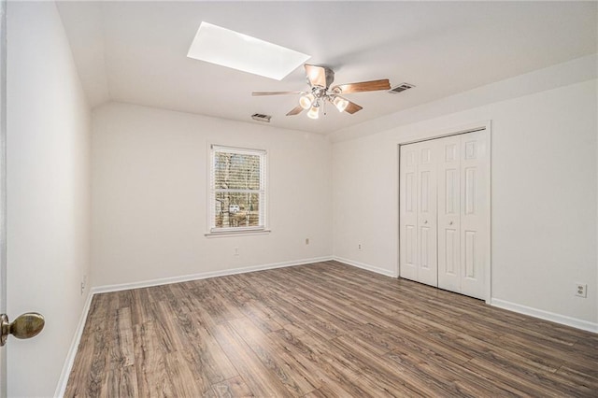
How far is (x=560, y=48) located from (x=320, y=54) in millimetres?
2115

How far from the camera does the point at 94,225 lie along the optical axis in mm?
3855

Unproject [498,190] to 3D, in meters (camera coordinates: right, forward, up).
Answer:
(2.45, 3.49, 0.11)

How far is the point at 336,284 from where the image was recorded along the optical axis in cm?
432

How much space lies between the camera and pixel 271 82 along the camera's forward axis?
3.27 m

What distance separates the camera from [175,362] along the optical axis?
7.30 ft

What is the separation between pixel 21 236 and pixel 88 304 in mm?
2748

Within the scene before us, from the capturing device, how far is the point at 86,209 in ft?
11.2

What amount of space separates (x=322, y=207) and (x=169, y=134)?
320 cm

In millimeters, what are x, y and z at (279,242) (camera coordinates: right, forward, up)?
(-364, 5414, -826)

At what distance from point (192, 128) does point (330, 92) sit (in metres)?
2.57

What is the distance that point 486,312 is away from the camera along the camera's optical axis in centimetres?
327

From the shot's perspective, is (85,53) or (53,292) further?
(85,53)

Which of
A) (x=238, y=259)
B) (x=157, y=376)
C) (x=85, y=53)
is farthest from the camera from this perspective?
(x=238, y=259)

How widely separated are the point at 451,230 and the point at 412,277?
103 centimetres

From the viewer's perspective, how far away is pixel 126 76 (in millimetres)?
3133

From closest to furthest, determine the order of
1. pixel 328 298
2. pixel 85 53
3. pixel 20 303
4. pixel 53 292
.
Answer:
pixel 20 303, pixel 53 292, pixel 85 53, pixel 328 298

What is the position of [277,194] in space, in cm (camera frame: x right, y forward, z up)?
(-42, 539, 8)

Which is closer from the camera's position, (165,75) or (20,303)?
(20,303)

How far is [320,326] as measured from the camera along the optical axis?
113 inches

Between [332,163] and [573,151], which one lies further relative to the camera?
[332,163]

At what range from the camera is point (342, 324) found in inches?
115

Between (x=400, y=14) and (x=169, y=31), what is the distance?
180 cm
